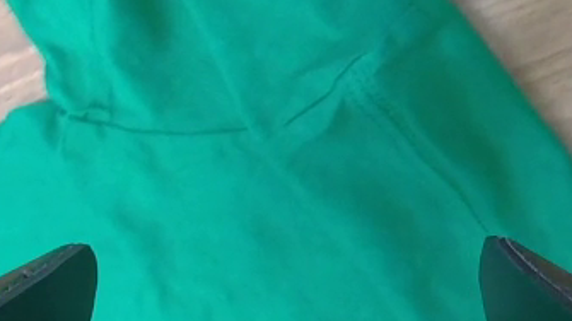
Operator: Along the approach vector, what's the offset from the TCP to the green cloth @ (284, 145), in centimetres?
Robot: 8.9
